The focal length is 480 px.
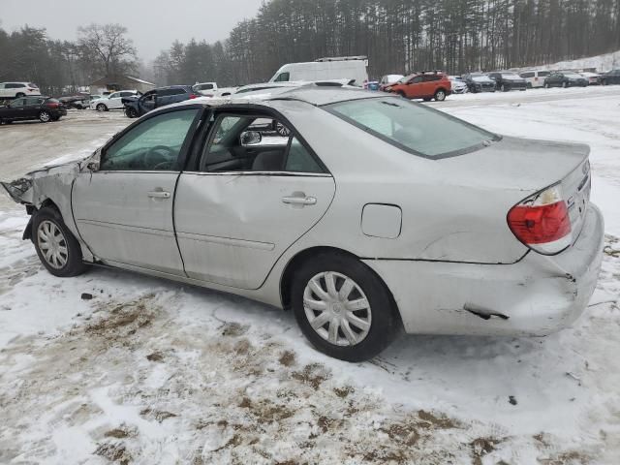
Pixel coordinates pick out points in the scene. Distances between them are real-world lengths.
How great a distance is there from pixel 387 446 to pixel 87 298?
9.09ft

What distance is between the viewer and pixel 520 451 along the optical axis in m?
2.12

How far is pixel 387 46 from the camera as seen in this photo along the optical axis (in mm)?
74250

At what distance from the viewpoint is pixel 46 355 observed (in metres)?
3.08

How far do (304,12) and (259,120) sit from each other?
77.3m

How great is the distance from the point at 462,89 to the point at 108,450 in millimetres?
37110

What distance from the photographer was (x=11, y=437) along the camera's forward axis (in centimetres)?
235

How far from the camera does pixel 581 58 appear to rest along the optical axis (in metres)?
73.6

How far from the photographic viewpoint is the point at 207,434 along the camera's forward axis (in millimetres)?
2318

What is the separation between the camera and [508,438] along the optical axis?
2.20m

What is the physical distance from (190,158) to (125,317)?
130 centimetres

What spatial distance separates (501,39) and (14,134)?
7179 cm

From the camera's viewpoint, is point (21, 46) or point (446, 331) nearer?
point (446, 331)

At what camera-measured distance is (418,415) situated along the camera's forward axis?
2.38 meters

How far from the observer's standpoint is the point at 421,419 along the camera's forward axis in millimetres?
2348

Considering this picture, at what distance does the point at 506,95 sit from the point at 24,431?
32.1 meters

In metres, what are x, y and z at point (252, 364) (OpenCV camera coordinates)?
(-0.34, 0.79, 2.87)

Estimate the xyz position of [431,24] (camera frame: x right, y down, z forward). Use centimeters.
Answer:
(1808, -3089, 7138)

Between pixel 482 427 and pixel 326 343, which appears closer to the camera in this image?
pixel 482 427

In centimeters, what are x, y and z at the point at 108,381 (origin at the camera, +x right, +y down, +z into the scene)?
(-116, 86, 277)

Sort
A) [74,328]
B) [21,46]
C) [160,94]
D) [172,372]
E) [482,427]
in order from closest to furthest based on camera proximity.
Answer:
[482,427] < [172,372] < [74,328] < [160,94] < [21,46]

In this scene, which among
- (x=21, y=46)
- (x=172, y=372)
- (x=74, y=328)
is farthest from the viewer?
(x=21, y=46)

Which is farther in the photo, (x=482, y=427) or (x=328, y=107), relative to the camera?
(x=328, y=107)
